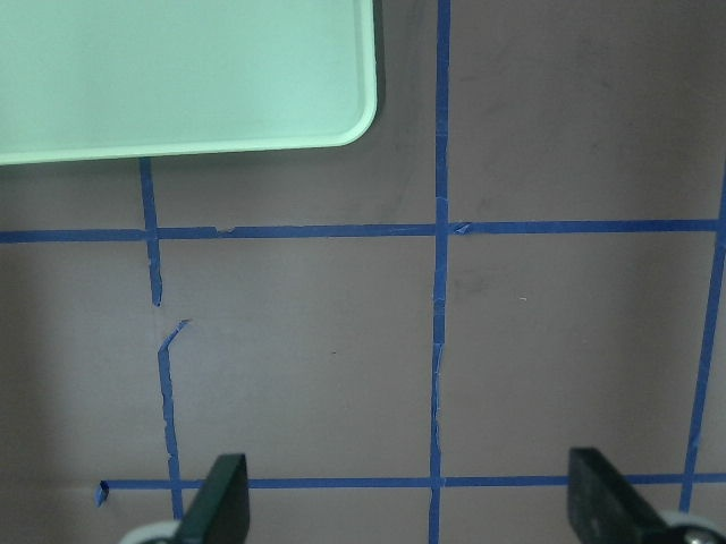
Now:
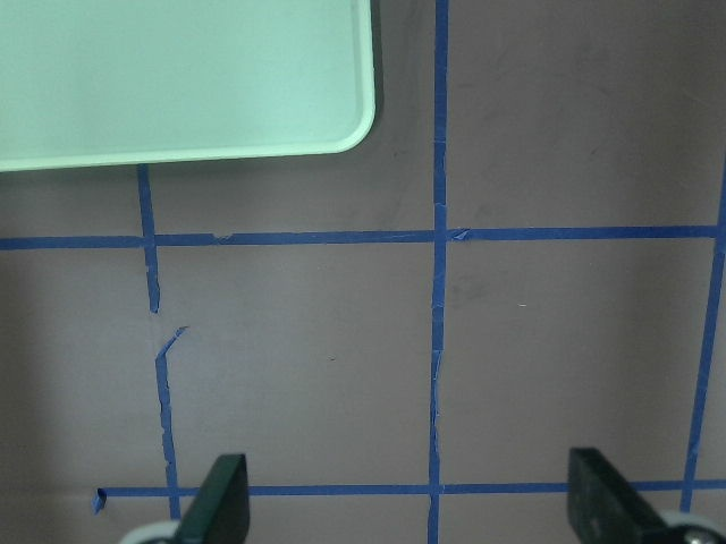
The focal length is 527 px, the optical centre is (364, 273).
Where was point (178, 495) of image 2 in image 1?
[180, 488]
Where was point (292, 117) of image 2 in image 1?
[294, 110]
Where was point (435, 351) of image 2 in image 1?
[436, 345]
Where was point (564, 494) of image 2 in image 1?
[565, 491]
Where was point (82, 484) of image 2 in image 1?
[85, 476]
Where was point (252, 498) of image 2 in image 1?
[253, 491]
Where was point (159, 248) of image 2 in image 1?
[161, 241]
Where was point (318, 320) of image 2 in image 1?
[319, 313]
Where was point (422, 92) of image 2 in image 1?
[424, 85]
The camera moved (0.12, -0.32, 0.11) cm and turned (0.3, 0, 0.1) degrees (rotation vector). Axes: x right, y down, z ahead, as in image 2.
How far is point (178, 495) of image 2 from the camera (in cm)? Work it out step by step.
Match in image 1: (180, 488)
Lens distortion: small
Corrected for the turn = (180, 488) rotated by (-0.3, 0, -0.1) degrees = (180, 492)
Disparity in y = 492 − 495 = -3 px, too small to triangulate
Depth ≈ 49.1 cm
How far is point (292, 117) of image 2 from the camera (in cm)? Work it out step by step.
Match in image 1: (294, 110)
Lens distortion: small
Corrected for the turn = (294, 110) rotated by (-0.3, 0, -0.1) degrees = (294, 113)
Disparity in y = 113 − 117 = -4 px, too small to triangulate
Depth ≈ 41.4 cm
